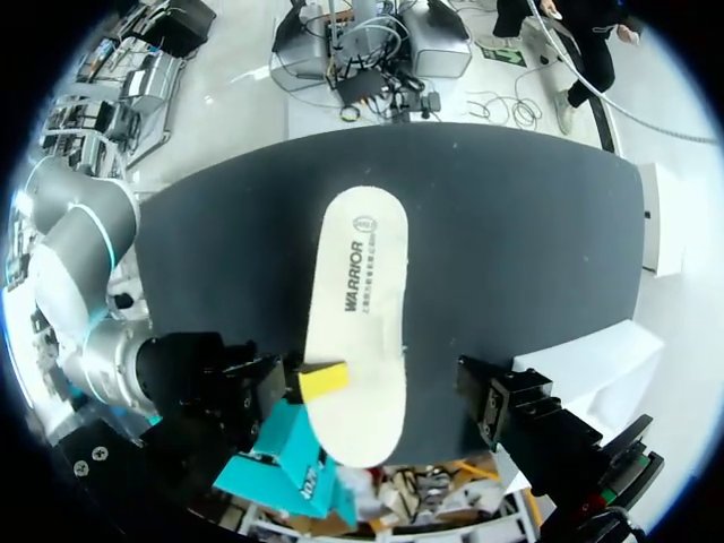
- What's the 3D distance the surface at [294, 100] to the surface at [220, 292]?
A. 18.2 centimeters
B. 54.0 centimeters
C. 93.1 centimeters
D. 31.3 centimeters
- C.
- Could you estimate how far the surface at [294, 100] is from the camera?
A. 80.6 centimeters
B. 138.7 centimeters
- A.
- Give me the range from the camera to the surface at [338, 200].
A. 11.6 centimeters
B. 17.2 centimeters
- B.
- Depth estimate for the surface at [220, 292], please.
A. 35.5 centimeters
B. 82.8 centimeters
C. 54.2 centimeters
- A.
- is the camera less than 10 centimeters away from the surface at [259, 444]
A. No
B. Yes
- A.
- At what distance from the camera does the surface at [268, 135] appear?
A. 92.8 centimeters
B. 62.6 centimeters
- A.
